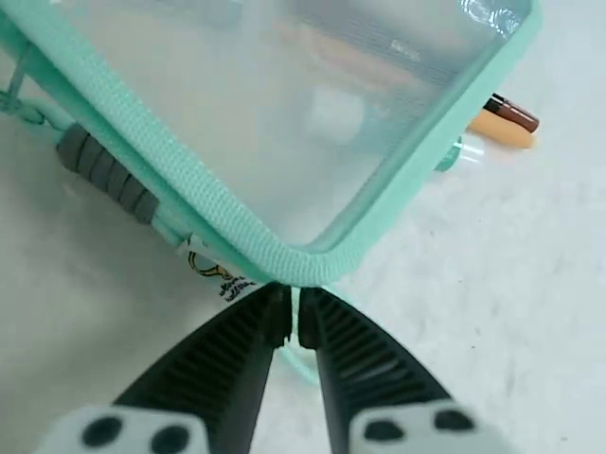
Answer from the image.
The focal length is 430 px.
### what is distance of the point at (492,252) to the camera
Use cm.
22.4 centimeters

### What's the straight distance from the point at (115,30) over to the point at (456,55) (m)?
0.169 meters

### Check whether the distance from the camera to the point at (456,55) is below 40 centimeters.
Yep

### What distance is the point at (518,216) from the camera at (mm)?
236 millimeters

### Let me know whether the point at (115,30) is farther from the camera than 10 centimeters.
Yep

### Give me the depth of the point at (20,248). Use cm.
14.8 centimeters

